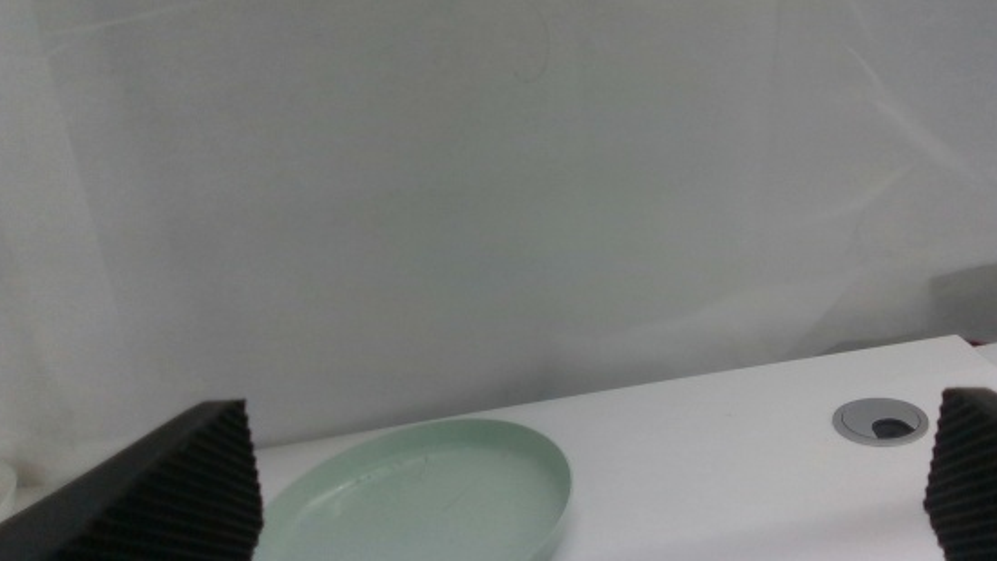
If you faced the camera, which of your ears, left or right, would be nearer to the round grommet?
left

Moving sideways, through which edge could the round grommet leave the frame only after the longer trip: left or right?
left

